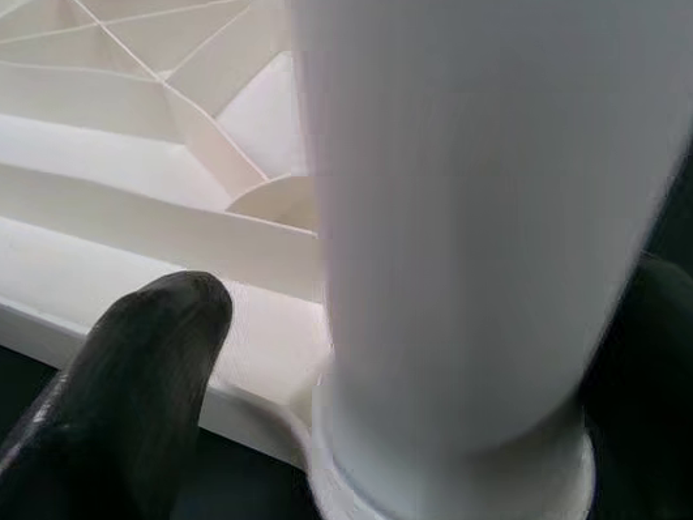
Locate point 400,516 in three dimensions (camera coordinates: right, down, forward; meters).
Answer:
(0.008, 0.038, 0.080)

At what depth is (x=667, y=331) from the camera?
0.209 feet

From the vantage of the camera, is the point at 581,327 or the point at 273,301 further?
the point at 273,301

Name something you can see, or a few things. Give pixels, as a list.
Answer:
- leg (463, 187)

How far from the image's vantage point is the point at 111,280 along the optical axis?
0.492 feet

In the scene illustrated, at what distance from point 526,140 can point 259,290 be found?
0.097 meters

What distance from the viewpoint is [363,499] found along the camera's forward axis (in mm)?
82

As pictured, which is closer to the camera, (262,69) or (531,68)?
(531,68)

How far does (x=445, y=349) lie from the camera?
0.195 ft

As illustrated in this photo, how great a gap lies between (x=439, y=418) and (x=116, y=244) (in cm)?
13.5

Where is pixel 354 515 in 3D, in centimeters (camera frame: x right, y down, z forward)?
(0.1, 3.9, 8.2)

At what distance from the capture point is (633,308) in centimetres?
6.6

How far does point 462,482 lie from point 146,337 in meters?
0.047

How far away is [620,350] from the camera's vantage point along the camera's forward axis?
6.7 cm

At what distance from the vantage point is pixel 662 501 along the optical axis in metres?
0.064

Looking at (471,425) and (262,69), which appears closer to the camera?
(471,425)

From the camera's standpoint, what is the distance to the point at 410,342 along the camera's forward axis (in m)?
0.061

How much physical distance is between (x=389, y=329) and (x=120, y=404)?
0.105 feet
